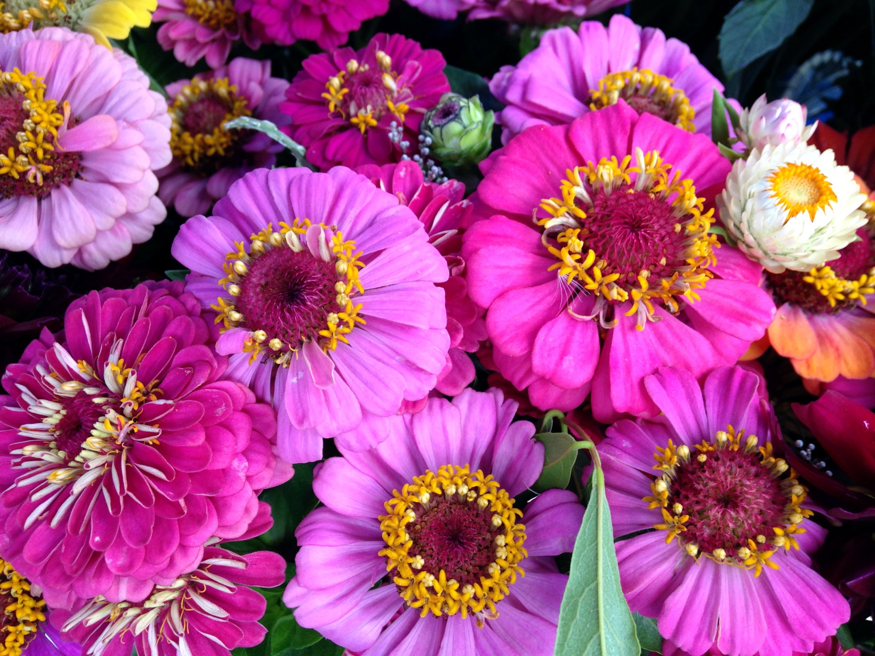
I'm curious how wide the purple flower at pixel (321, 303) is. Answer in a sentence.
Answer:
The physical width of the purple flower at pixel (321, 303) comes out to 6.4 centimetres.
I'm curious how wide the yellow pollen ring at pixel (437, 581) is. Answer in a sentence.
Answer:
The physical width of the yellow pollen ring at pixel (437, 581) comes out to 3.2 centimetres.
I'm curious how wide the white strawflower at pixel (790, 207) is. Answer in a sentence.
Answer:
The physical width of the white strawflower at pixel (790, 207) comes out to 3.5 centimetres.
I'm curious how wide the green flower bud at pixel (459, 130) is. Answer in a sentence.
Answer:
The physical width of the green flower bud at pixel (459, 130) comes out to 1.9 centimetres.
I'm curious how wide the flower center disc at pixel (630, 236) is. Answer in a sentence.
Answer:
The physical width of the flower center disc at pixel (630, 236) comes out to 4.1 centimetres.
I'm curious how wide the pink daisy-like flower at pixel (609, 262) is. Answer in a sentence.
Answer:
The physical width of the pink daisy-like flower at pixel (609, 262) comes out to 7.1 centimetres.
